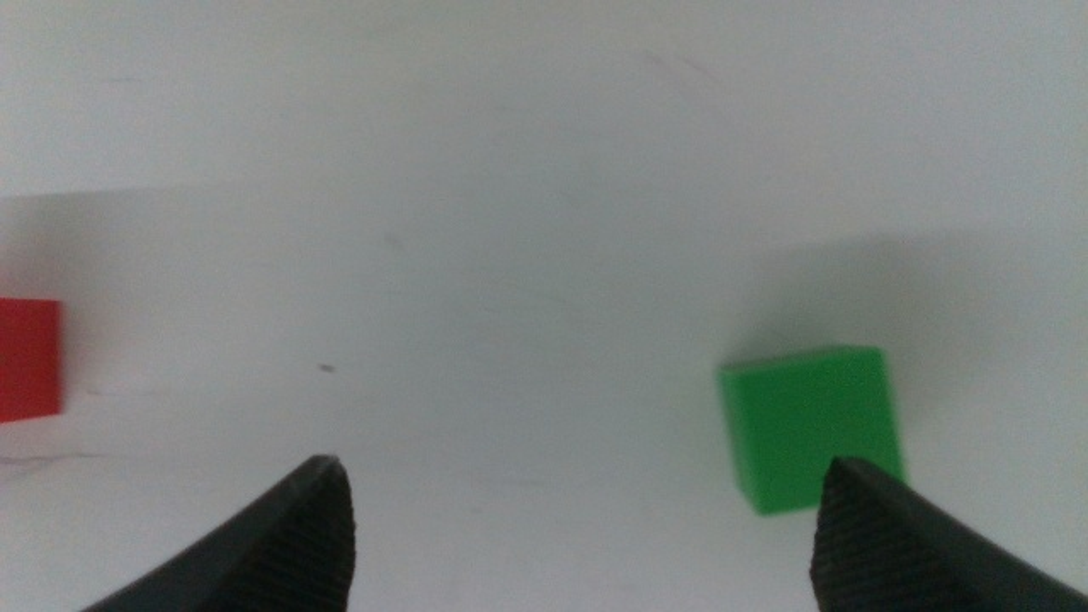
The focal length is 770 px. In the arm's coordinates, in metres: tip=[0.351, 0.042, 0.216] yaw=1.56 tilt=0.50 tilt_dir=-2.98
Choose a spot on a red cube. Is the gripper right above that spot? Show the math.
Red cube: pixel (28, 315)
Going straight down, the gripper lands at: (605, 457)
Offset right in the picture ≈ -0.238 m
Offset up in the picture ≈ 0.058 m
Picture right, in the arm's axes = (cos(yaw), sin(yaw)) = (cos(1.56), sin(1.56)) = (0.011, 1.000)
Picture up, in the arm's axes = (-sin(yaw), cos(yaw)) = (-1.000, 0.011)
Move = offset right × picture right + offset up × picture up = -0.238 × (0.011, 1.000) + 0.058 × (-1.000, 0.011) = (-0.061, -0.237) m
Target = tip + move = (0.351, 0.042) + (-0.061, -0.237) = (0.290, -0.195) m
Length of the move = √((-0.061)² + (-0.237)²) = 0.245 m
Lined up (within 0.02 m)? 0.245 ≥ 0.02, so no
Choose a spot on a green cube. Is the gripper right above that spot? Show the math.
Green cube: pixel (810, 415)
Going straight down, the gripper lands at: (605, 457)
Offset right in the picture ≈ 0.070 m
Offset up in the picture ≈ 0.016 m
Picture right, in the arm's axes = (cos(yaw), sin(yaw)) = (cos(1.56), sin(1.56)) = (0.011, 1.000)
Picture up, in the arm's axes = (-sin(yaw), cos(yaw)) = (-1.000, 0.011)
Move = offset right × picture right + offset up × picture up = 0.070 × (0.011, 1.000) + 0.016 × (-1.000, 0.011) = (-0.015, 0.070) m
Target = tip + move = (0.351, 0.042) + (-0.015, 0.070) = (0.336, 0.112) m
Length of the move = √((-0.015)² + 0.070²) = 0.072 m
Lined up (within 0.02 m)? 0.072 ≥ 0.02, so no
